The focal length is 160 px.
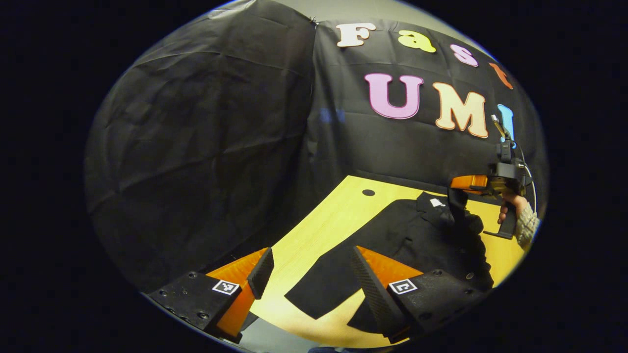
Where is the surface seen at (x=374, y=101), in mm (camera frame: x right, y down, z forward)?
(320, -461, 684)

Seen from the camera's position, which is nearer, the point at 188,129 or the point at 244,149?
the point at 188,129

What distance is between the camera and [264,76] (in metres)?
0.45

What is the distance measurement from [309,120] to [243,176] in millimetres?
555

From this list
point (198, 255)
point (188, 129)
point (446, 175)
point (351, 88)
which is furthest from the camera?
point (351, 88)

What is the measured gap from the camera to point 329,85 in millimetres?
778

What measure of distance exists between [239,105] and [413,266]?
67.2 centimetres

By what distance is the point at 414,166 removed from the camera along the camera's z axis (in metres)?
0.67

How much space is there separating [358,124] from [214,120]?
691 millimetres

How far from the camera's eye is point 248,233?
498 millimetres

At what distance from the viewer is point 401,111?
0.63 m

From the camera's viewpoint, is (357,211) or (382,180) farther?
(382,180)

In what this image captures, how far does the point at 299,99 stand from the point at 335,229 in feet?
2.28

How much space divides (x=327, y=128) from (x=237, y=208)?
2.218 ft

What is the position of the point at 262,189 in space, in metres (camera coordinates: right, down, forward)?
(-0.191, 0.048, 0.551)

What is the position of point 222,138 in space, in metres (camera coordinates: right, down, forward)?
(-0.257, -0.128, 0.370)

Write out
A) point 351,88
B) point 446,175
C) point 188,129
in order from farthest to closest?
1. point 351,88
2. point 446,175
3. point 188,129

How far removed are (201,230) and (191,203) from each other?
102 millimetres

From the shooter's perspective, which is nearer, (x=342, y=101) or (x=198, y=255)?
(x=198, y=255)

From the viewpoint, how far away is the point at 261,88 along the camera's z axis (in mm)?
454

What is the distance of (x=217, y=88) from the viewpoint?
305 mm

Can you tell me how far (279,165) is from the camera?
0.63 meters

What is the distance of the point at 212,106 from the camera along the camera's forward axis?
31.1 cm
